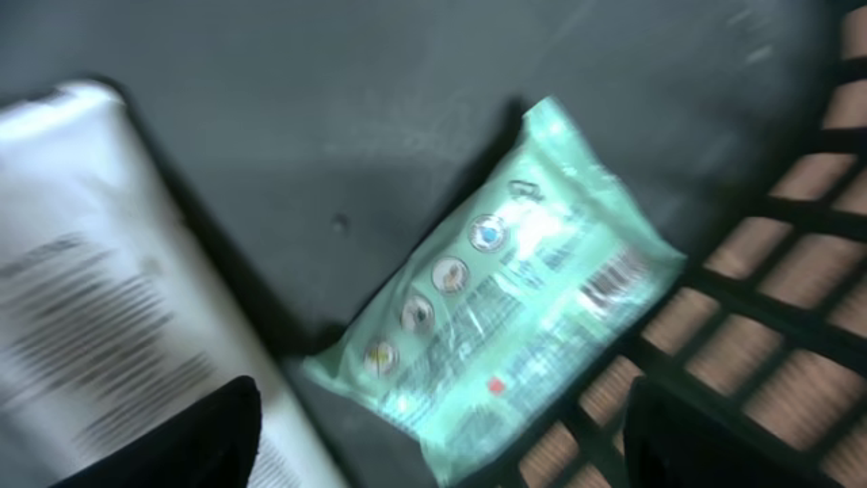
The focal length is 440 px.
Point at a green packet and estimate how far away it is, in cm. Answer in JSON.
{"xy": [543, 266], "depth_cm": 15.7}
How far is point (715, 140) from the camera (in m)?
0.173
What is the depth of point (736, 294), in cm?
15.3
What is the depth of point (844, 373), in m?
0.118
